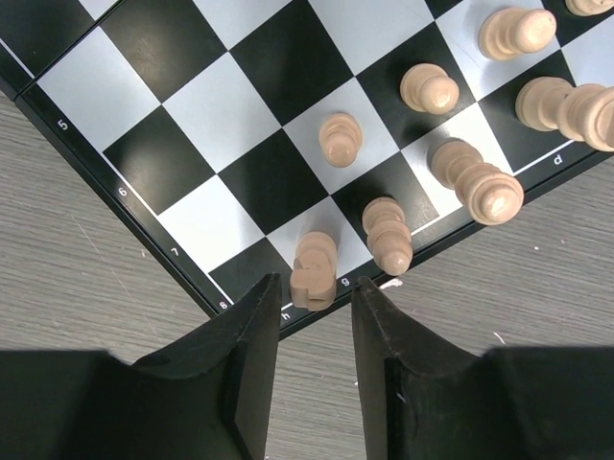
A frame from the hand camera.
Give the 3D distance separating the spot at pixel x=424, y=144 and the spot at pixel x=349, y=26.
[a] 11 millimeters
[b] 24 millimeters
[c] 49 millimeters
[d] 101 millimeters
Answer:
[c]
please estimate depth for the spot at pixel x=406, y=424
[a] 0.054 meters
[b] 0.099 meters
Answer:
[a]
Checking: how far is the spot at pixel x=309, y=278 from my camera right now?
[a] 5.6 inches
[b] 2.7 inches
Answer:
[a]
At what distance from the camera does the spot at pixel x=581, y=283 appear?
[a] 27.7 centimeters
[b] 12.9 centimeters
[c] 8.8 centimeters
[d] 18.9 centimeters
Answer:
[d]
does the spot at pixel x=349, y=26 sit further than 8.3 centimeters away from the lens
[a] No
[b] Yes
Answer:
[b]
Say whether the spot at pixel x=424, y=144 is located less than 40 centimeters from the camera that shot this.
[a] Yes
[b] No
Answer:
[a]
